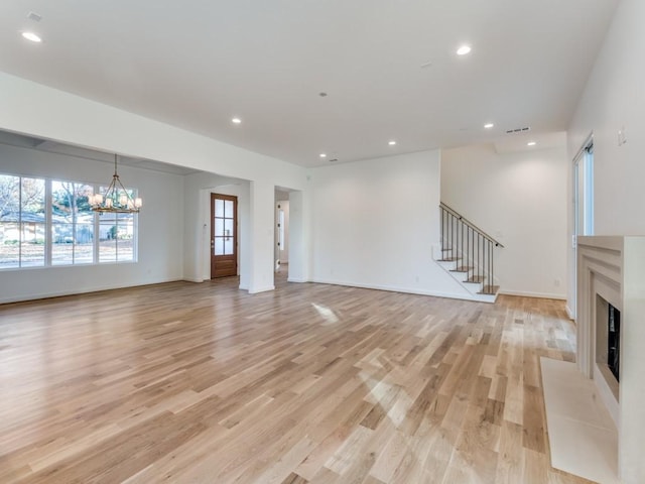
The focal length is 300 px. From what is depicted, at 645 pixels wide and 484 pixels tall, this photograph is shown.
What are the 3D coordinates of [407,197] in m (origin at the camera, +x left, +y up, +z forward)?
(-1.90, 1.00, 6.71)

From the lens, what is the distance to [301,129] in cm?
516

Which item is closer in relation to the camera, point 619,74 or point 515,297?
point 619,74

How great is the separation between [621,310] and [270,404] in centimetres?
228

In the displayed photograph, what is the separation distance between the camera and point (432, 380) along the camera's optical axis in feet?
8.84

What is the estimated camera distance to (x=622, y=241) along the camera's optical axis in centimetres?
156

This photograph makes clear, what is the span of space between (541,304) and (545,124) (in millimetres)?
3245

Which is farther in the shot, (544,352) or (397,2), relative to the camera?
(544,352)

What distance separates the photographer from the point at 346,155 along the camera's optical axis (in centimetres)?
695

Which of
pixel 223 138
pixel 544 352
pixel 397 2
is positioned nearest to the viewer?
pixel 397 2

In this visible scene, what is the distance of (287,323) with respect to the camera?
14.6 feet

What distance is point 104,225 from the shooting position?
723cm

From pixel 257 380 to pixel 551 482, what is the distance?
209cm

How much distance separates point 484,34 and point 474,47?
0.19m

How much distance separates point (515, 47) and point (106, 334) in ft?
18.6

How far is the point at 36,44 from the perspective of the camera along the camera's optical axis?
9.56 ft

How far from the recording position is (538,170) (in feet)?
20.7

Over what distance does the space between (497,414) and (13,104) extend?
227 inches

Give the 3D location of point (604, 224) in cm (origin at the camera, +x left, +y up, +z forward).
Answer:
(-270, 17, 289)

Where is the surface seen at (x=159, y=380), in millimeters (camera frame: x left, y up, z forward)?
(1449, -1233, 2682)

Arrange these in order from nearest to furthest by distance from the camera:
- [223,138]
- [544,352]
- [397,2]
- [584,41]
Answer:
[397,2], [584,41], [544,352], [223,138]

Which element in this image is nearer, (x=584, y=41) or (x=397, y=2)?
(x=397, y=2)

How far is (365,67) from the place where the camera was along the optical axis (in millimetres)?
3229
